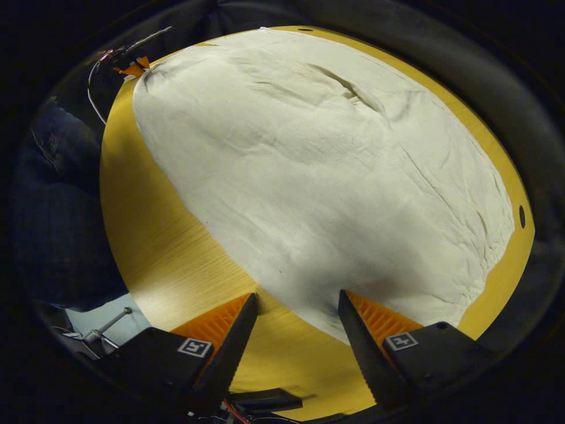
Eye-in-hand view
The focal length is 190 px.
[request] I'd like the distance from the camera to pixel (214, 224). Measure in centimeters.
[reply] 14.9
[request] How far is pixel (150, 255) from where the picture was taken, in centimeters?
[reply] 14.9
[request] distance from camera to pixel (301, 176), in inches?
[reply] 6.0
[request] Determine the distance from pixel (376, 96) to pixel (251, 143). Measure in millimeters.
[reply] 172
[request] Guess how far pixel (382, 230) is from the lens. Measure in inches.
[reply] 5.5
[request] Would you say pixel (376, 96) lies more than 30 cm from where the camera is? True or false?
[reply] False
